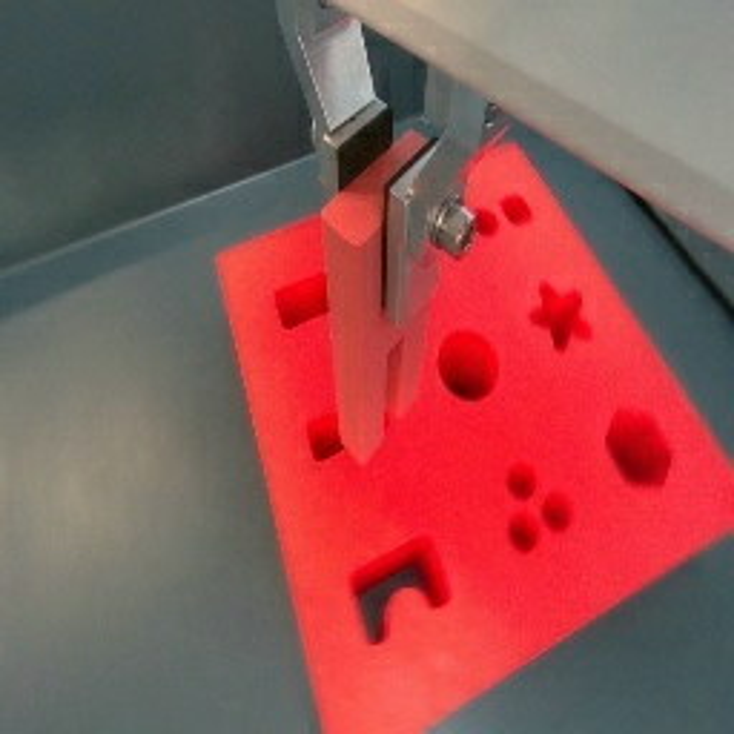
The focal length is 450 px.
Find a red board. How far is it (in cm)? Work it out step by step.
Location: (546, 468)
Edges: (273, 509), (663, 363)
Apparent size = √((663 - 273)² + (509 - 363)²) = 416 px
Actual size ≈ 23.0 cm
Distance from the camera = focal length · actual size / apparent size = 450 · 23.0 / 416 = 24.9 cm
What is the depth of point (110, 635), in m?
0.246
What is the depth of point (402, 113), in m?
0.417
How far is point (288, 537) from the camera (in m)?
0.219
